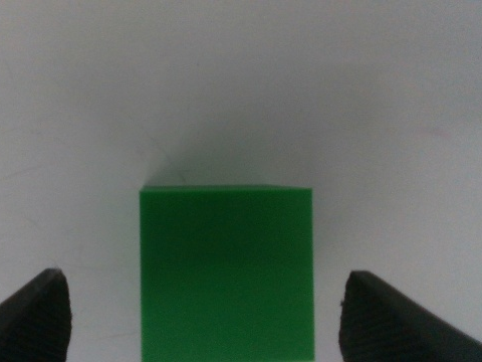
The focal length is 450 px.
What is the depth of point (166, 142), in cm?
17.2
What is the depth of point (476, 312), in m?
0.18
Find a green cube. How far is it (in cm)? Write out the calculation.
Position in the image: (226, 272)
Edges: (140, 274), (312, 273)
Size in pixels = √((312 − 140)² + (274 − 273)²) = 172 px
True size ≈ 4.8 cm
Depth = focal length × true size ÷ size in pixels = 450 × 4.8 ÷ 172 = 12.6 cm
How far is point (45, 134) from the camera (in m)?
0.17
